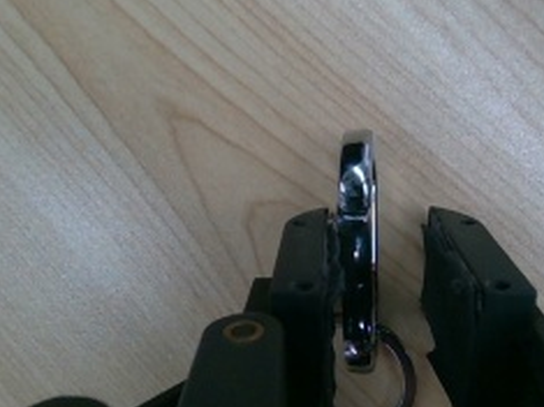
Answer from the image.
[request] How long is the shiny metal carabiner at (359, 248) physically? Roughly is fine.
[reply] 4 cm
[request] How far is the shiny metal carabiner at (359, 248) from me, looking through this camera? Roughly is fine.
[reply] 8 cm
